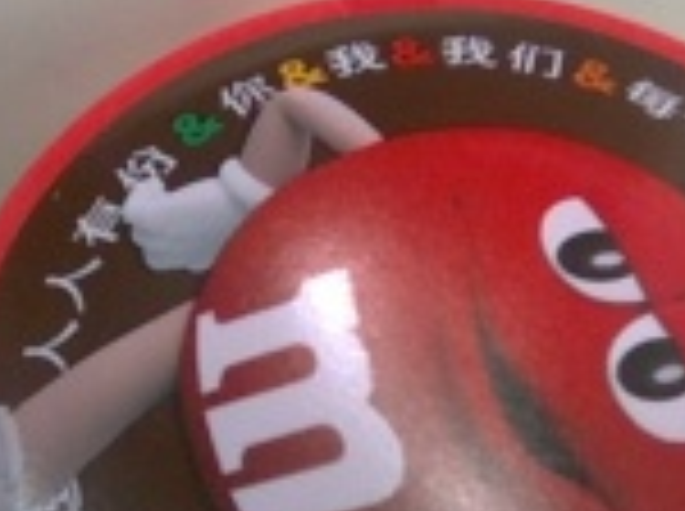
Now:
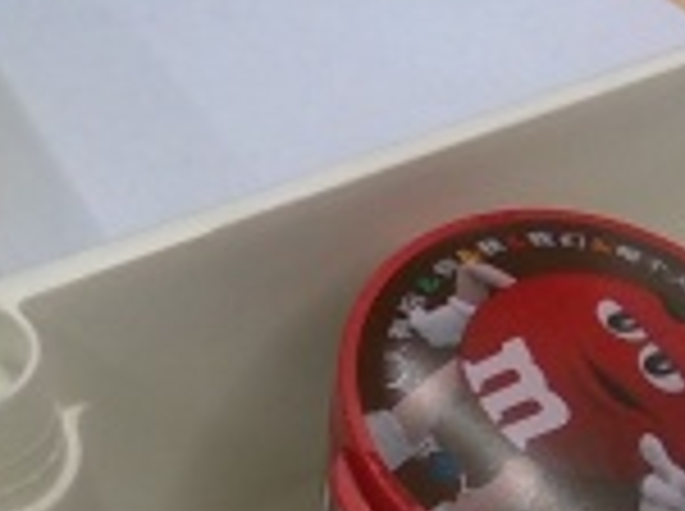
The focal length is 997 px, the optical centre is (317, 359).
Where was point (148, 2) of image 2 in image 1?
out of view
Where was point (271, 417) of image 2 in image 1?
hidden
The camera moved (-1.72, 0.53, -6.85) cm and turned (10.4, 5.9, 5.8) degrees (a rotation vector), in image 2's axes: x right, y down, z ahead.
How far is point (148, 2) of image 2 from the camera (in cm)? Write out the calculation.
Match in image 1: out of view, so can't triangulate
Depth ~ 30.6 cm
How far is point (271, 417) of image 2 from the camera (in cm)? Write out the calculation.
Match in image 1: hidden, so can't triangulate
Depth ~ 17.5 cm
